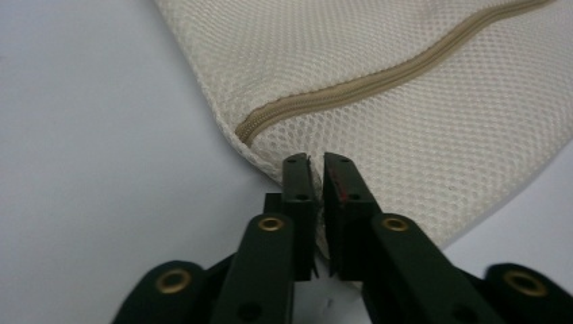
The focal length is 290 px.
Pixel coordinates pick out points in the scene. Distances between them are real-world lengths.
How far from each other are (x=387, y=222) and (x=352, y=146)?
0.05 metres

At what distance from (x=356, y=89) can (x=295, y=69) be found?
0.091 feet

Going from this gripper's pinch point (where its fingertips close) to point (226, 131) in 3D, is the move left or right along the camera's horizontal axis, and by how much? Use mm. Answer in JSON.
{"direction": "left", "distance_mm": 31}

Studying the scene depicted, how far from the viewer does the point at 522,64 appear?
0.15 m

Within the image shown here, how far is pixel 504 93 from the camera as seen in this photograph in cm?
13.6

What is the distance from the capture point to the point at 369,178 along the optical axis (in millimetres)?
103

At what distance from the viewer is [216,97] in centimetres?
11.5

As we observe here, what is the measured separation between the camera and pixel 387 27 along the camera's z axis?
162 millimetres

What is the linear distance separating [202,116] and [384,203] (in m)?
0.09

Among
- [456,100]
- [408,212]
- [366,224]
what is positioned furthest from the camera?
[456,100]

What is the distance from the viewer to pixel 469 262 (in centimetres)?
9.9

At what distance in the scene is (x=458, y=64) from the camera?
149 millimetres

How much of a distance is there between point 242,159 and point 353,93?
0.06 m

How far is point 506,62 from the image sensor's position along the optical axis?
14.6 cm

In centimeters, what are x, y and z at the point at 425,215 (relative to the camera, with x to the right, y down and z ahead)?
(4.6, 1.8, 9.8)

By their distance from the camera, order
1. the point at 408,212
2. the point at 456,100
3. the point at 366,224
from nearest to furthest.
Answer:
1. the point at 366,224
2. the point at 408,212
3. the point at 456,100

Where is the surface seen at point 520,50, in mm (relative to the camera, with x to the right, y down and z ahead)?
(124, -59, 154)

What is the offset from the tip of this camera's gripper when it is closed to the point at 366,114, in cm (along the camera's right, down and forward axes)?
(2.4, -2.8, 0.8)

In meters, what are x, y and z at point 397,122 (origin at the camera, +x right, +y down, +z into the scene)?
(0.047, -0.017, 0.123)

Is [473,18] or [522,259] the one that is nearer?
[522,259]

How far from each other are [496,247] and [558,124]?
6.6 cm

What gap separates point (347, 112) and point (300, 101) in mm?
21

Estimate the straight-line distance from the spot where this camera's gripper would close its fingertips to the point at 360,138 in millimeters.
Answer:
25

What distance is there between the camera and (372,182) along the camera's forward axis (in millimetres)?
102

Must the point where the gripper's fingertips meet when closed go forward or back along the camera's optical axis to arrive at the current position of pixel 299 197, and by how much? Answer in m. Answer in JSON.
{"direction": "back", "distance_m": 0.036}

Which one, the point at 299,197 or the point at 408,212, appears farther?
the point at 408,212
